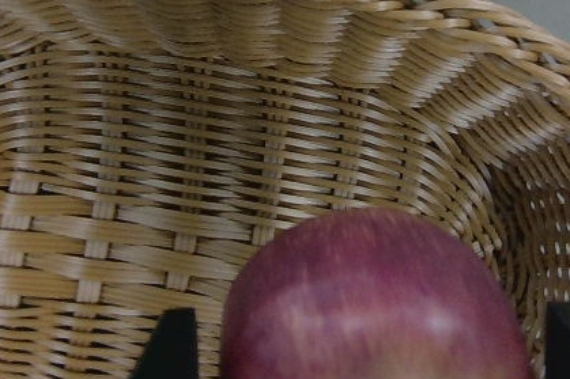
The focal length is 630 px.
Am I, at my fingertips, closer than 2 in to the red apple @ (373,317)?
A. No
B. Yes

B

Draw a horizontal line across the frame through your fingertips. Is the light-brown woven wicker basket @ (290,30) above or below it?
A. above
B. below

A

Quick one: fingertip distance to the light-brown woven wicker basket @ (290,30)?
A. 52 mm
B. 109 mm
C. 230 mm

B

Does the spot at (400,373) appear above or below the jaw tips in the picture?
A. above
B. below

B

